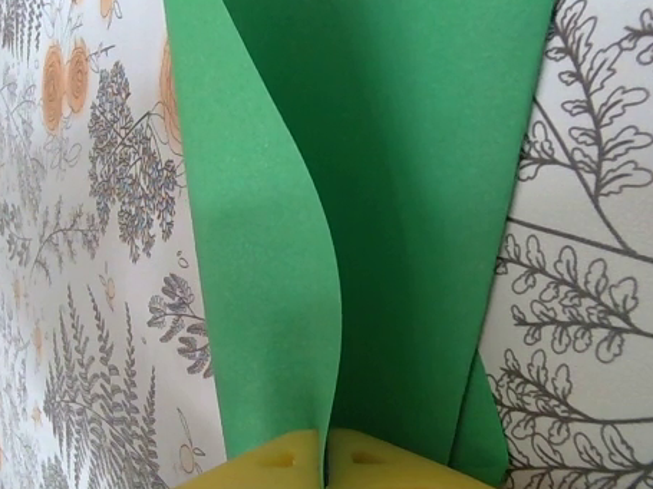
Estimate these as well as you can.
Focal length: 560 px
I'm trying to aim at the paper located at x=352, y=158 — tell me the sideways and up/down shift.
A) right: 0.004 m, then up: 0.047 m B) right: 0.004 m, then down: 0.047 m
Answer:
A
How far must the jaws travel forward to reach the level of the paper located at x=352, y=158, in meters?
Answer:
0.016 m
